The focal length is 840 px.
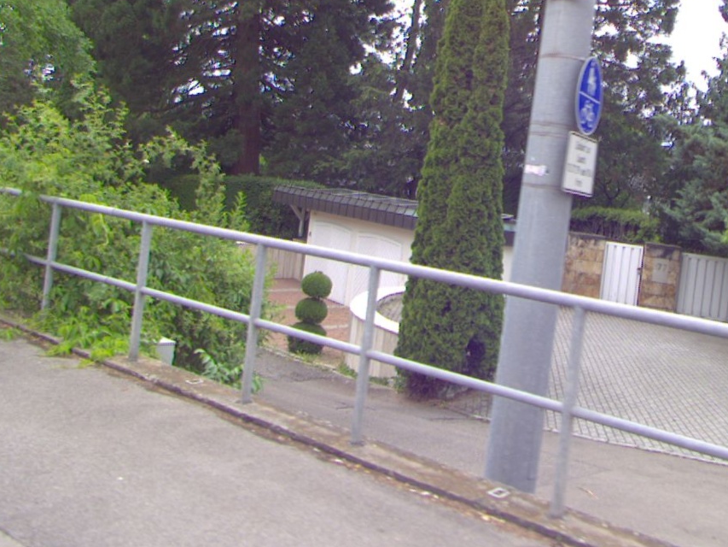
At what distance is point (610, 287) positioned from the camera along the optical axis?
1994 centimetres

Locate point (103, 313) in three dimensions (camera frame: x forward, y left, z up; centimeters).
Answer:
(729, 206, -30)

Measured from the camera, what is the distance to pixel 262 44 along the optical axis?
35.7 m

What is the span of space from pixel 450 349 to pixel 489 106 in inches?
127

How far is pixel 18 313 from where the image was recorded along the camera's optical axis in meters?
7.65

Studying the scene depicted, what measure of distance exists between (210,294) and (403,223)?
13.5 m

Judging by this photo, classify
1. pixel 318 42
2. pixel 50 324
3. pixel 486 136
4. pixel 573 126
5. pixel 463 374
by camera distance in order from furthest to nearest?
1. pixel 318 42
2. pixel 463 374
3. pixel 486 136
4. pixel 50 324
5. pixel 573 126

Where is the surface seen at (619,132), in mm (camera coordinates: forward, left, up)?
(26969, -8505, 4502)

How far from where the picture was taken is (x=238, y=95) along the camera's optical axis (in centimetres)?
3508

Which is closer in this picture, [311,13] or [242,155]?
[311,13]

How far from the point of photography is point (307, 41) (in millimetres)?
32849

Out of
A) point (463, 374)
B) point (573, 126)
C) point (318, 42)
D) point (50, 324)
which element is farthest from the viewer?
point (318, 42)

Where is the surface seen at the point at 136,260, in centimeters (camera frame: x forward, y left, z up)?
(746, 187, 12)

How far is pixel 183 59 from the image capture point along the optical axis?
37.3 m

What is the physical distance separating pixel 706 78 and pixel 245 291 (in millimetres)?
22526

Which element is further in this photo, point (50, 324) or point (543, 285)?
point (50, 324)

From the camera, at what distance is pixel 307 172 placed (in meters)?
30.3

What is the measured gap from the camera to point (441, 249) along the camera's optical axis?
1148 centimetres

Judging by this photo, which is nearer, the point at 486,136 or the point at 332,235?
the point at 486,136

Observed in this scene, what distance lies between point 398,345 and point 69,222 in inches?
267

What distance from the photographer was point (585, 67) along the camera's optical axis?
4.42 meters

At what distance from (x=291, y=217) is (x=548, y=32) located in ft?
82.0

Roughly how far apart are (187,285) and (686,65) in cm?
2090
